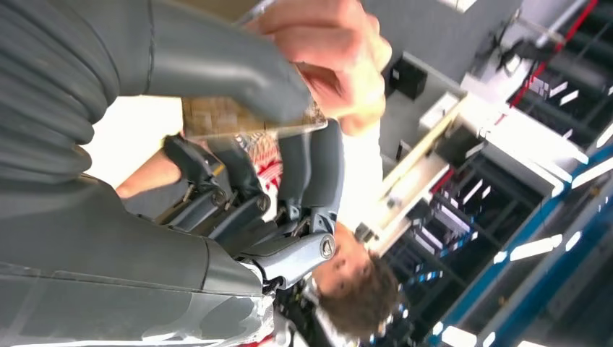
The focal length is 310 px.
the depth at pixel <441, 119>? ~2.46 m
Estimate how far from the lens pixel <408, 75> is. ~2.74 m
Give me the depth of pixel <392, 210>. ~2.75 m
Pixel <439, 112>: less than 1.1 m from camera? True or false? false
Pixel <411, 181> is how far from the camera? ~2.76 m
